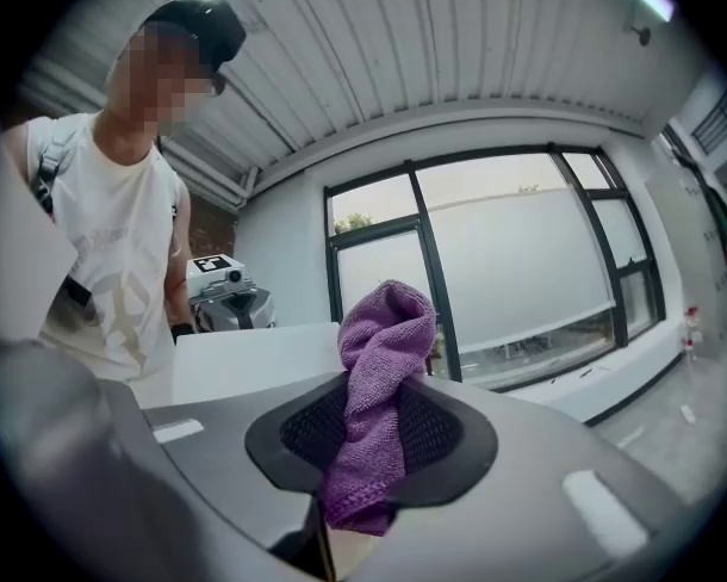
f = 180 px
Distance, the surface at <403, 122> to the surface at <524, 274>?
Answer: about 1.66 m
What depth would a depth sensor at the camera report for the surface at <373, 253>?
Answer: about 1.56 m
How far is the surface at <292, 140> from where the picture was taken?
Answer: about 1.45 m
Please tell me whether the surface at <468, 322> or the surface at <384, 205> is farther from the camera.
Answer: the surface at <384, 205>
